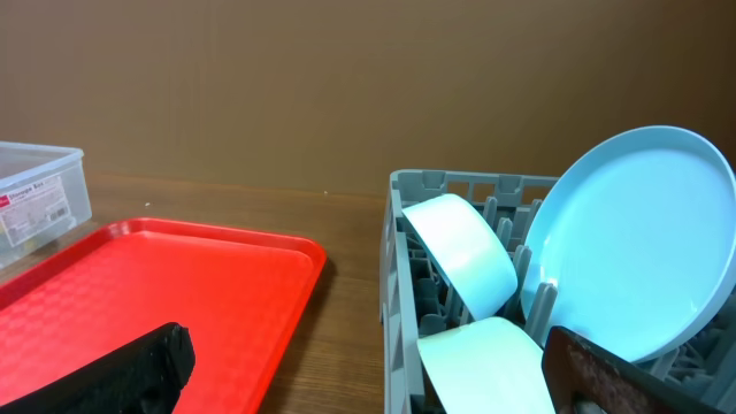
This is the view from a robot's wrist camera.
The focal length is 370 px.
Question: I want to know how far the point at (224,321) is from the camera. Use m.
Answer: 0.36 meters

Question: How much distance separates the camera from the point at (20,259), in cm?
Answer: 43 centimeters

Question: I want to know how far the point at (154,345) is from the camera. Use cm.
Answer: 8 centimeters

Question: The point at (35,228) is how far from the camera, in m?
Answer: 0.44 meters

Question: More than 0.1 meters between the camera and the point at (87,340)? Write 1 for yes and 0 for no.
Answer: 1

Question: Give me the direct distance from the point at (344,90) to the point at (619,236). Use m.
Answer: 0.42 meters

